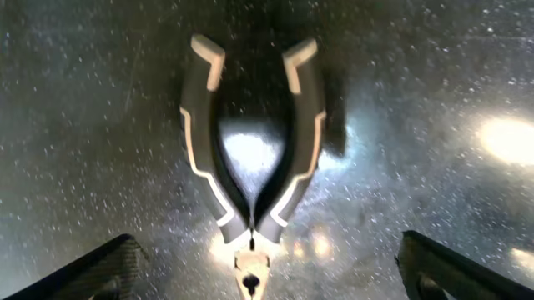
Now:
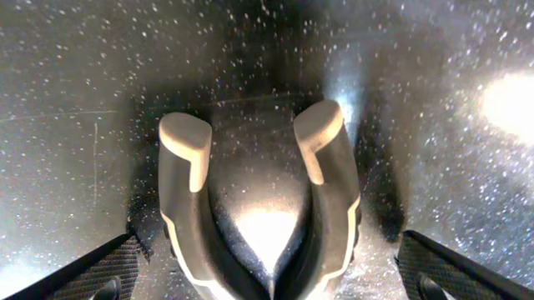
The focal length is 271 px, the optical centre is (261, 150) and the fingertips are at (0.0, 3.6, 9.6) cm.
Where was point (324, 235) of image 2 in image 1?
[297, 139]
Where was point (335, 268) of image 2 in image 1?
[304, 170]
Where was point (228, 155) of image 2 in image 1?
[233, 79]
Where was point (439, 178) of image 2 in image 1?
[385, 118]
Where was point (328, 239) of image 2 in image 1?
[300, 142]
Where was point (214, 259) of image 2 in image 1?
[213, 158]
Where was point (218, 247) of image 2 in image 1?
[216, 153]
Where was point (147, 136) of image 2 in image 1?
[176, 56]
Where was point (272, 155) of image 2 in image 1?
[265, 83]
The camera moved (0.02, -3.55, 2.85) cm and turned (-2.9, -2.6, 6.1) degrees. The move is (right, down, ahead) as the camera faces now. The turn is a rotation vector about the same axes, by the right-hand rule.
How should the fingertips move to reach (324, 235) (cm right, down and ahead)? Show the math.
Match in image 1: (297, 139)
Lens distortion: small
Corrected for the turn = (297, 139) rotated by (2.9, 2.6, -6.1) degrees = (308, 121)
Disparity in y = 121 - 235 = -114 px
Pixels from centre = 121 - 150 = -29 px
Depth = (focal length × move down - pixels from centre × move ahead) / disparity = (271 × (-3.55) - (-29) × 2.85) / (-114) = (-962.05 - (-82.65)) / (-114) = -879.4 / (-114) = 7.7 cm
Right of the camera = (x - centre x) × depth / focal length = (324 - 261) × 7.7 / 271 = 1.8 cm
Down from the camera = (y - centre y) × depth / focal length = (235 - 150) × 7.7 / 271 = 2.4 cm
Offset = (right, down, depth) - fingertips = (1.8, 2.4, 7.7) - (0.0, 3.6, 9.6) = (1.8, -1.2, -1.9) cm
If I closed now, would that point be between the fingertips? no
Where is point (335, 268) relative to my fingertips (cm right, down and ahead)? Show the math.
Match in image 1: (304, 170)
Lens distortion: small
Corrected for the turn = (304, 170) rotated by (2.9, 2.6, -6.1) degrees = (318, 151)
Disparity in y = 151 - 268 = -117 px
Pixels from centre = 151 - 150 = 1 px
Depth = (focal length × move down - pixels from centre × move ahead) / disparity = (271 × (-3.55) - 1 × 2.85) / (-117) = (-962.05 - 2.85) / (-117) = -964.9 / (-117) = 8.2 cm
Right of the camera = (x - centre x) × depth / focal length = (335 - 261) × 8.2 / 271 = 2.2 cm
Down from the camera = (y - centre y) × depth / focal length = (268 - 150) × 8.2 / 271 = 3.6 cm
Offset = (right, down, depth) - fingertips = (2.2, 3.6, 8.2) - (0.0, 3.6, 9.6) = (2.2, 0.0, -1.4) cm
If I closed now, would that point be between the fingertips? maybe
